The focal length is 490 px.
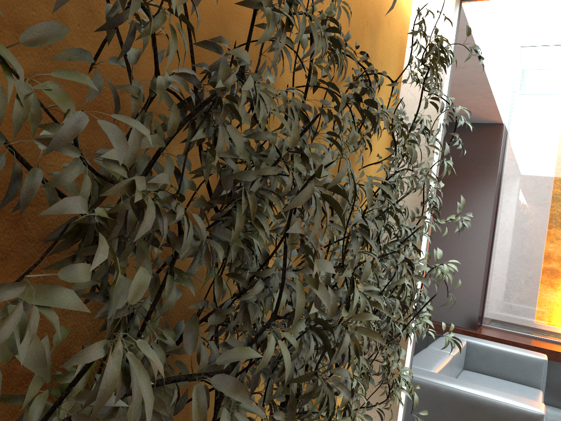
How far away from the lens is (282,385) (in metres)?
1.16

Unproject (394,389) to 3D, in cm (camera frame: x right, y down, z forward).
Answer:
(53, 83, 226)

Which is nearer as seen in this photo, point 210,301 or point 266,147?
point 210,301

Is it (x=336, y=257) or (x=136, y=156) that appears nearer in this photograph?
(x=136, y=156)

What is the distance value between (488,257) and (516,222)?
571mm

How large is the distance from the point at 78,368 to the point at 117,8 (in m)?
0.62

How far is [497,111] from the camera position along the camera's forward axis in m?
5.13

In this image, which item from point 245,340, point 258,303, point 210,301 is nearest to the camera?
point 258,303

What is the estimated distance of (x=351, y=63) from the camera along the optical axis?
2.23 meters

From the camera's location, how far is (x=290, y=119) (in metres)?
1.18

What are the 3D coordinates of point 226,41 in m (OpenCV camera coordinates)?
(-0.12, -0.37, 1.05)

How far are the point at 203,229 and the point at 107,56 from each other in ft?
1.52

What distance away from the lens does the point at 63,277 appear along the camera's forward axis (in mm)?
536

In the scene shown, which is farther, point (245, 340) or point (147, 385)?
point (245, 340)

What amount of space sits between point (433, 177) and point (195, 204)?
843 millimetres

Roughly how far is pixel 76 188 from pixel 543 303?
6.03 metres

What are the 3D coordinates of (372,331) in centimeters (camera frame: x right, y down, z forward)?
(20, 26, 107)

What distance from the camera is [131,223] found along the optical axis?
84cm

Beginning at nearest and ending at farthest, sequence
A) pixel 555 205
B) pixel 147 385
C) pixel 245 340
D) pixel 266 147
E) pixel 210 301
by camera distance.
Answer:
pixel 147 385 < pixel 245 340 < pixel 210 301 < pixel 266 147 < pixel 555 205

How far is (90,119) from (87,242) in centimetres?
32

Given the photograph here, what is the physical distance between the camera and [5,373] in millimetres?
947

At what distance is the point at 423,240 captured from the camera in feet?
9.20

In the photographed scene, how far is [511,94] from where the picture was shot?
6.00 m
